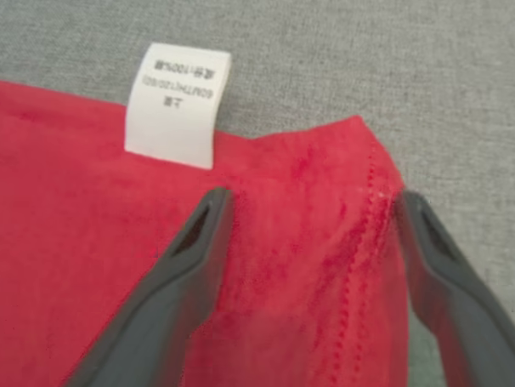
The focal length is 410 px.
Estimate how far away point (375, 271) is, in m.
0.10
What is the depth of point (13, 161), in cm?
11.3
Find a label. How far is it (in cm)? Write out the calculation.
Pixel: (179, 83)
Edges: (165, 159), (185, 46)
Size in the image = sqrt((185 - 165)^2 + (159 - 46)^2) = 115 px
Real size ≈ 3.0 cm
Depth = focal length * real size / size in the image = 410 * 3.0 / 115 = 10.7 cm
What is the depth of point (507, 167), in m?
0.12
